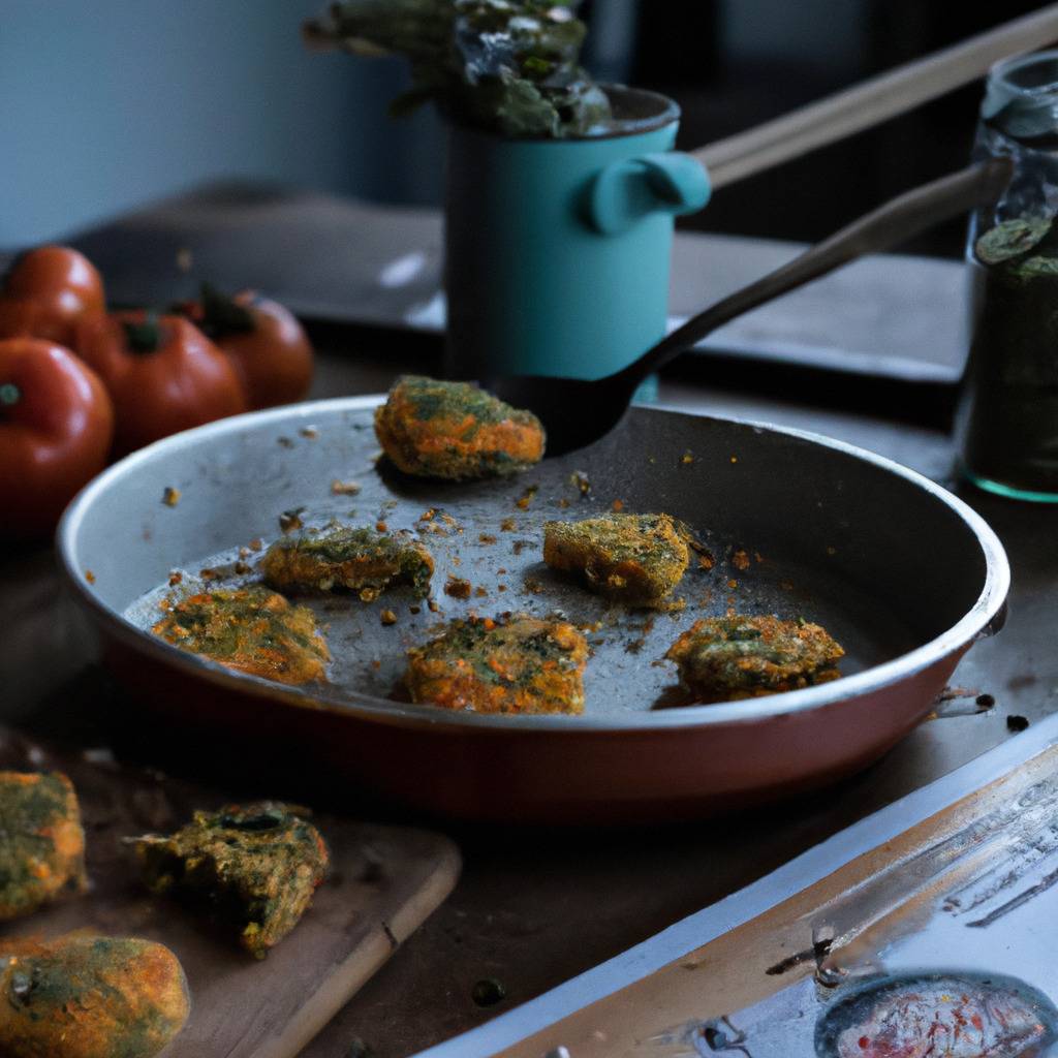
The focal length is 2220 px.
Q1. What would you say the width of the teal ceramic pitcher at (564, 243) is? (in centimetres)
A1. around 9.6 cm

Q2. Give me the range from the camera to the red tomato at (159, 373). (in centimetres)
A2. around 82.3 cm

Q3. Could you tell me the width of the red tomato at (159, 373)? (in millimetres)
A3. around 66 mm

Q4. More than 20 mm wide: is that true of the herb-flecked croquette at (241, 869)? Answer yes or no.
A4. yes

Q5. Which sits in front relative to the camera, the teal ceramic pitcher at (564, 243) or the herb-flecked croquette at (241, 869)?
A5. the herb-flecked croquette

